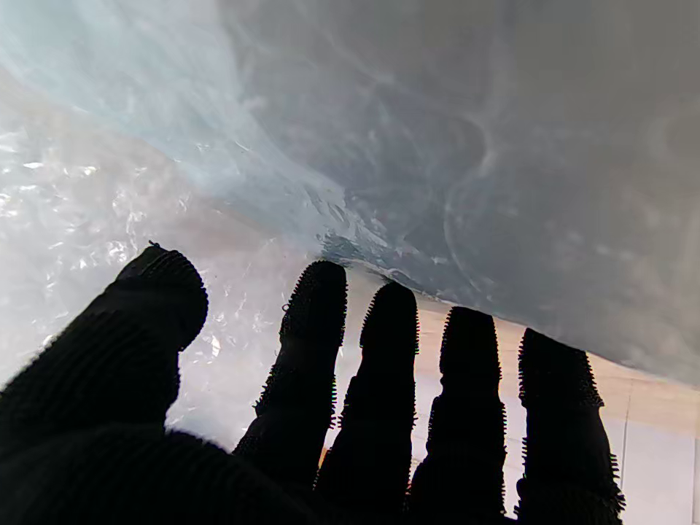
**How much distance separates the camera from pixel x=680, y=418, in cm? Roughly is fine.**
25 centimetres.

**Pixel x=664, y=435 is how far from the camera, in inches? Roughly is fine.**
It's roughly 13 inches from the lens.

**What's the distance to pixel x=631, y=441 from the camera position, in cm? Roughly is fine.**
Around 34 centimetres.

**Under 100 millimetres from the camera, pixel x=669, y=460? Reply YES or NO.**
NO

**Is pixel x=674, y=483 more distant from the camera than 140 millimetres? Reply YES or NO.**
YES

